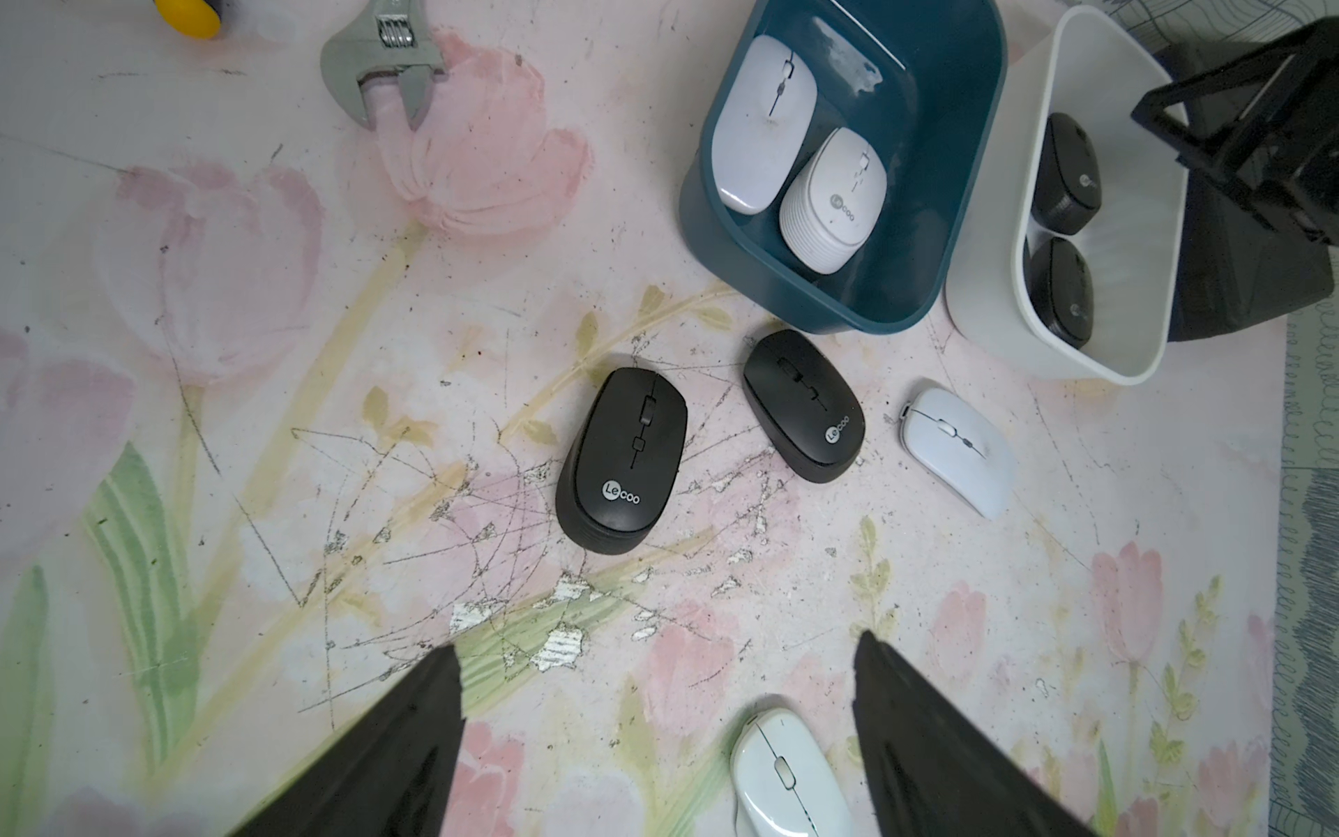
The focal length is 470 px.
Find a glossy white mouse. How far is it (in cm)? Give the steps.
Position in the image: (950, 437)
Edges: (909, 403), (1010, 489)
Size in pixels = √((1010 - 909)² + (489 - 403)²) = 133 px
True size ≈ 10.0 cm
Depth = focal length · true size / size in pixels = 470 · 10.0 / 133 = 35.3 cm
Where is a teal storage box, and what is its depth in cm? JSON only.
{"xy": [904, 62], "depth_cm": 35.0}
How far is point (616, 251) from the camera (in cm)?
28.2
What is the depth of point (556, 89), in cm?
27.5
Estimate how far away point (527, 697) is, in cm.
25.3
